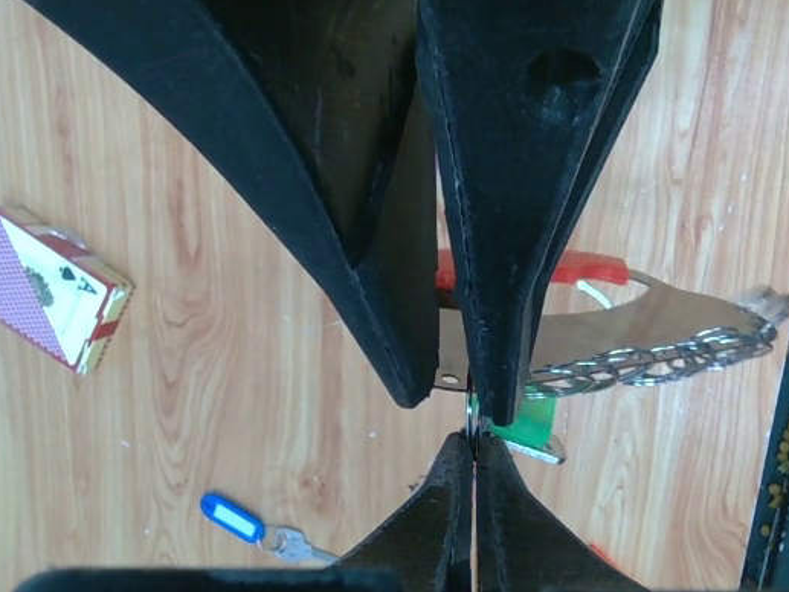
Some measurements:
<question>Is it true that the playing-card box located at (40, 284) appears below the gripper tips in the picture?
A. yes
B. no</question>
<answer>B</answer>
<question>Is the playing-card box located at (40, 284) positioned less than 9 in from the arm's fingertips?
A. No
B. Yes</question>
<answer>A</answer>
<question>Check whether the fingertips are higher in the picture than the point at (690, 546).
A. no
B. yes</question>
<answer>B</answer>
